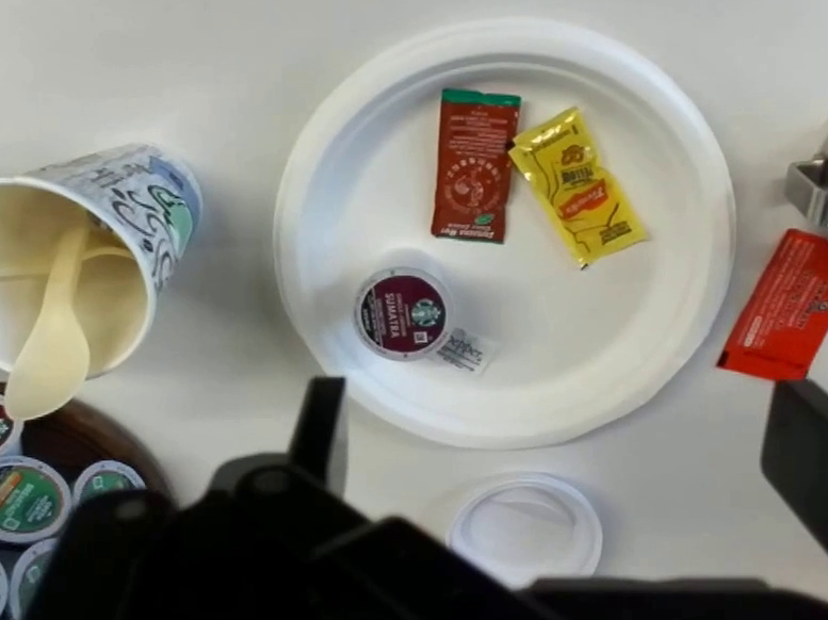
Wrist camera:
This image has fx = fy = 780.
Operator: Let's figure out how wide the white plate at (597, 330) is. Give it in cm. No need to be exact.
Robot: roughly 22 cm
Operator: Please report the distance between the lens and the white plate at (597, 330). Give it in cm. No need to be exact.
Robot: roughly 42 cm
